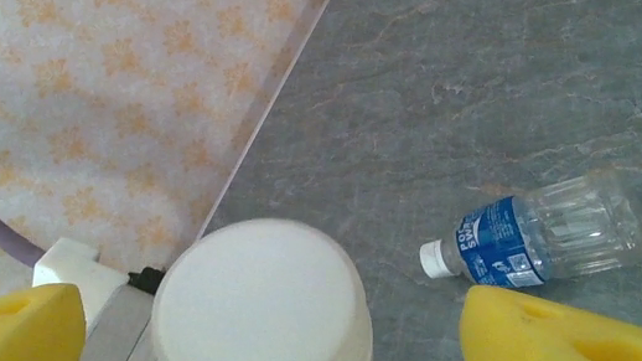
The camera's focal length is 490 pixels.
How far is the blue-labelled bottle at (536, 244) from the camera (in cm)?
35.4
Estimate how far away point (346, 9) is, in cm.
73.3
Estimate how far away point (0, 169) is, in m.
0.636
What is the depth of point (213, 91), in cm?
78.9
